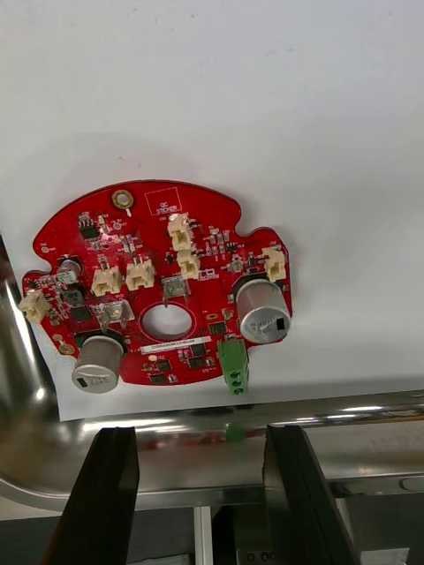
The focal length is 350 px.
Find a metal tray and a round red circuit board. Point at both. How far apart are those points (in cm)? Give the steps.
Metal tray: pixel (292, 415), depth ≈ 15.3 cm
Round red circuit board: pixel (158, 296), depth ≈ 12.1 cm
Offset across the image ≈ 7.8 cm
Depth offset = 15.3 − 12.1 = 3.2 cm
Straight-line distance = √(offset across the image² + depth offset²) = √(7.8² + 3.2²) = 8.4 cm
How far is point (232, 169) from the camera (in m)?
0.11
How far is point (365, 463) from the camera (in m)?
0.14
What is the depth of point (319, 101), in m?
0.10
